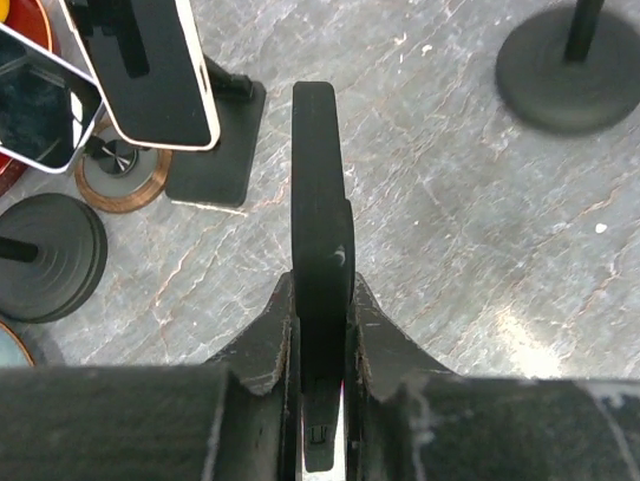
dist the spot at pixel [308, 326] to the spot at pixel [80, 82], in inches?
12.2 inches.
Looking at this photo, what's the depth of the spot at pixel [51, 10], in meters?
0.469 meters.
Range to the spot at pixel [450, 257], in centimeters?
35.2 centimeters.
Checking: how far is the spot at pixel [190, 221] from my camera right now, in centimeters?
39.4 centimeters.
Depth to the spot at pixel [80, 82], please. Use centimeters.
33.2 centimeters.
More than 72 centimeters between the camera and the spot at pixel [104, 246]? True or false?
False.
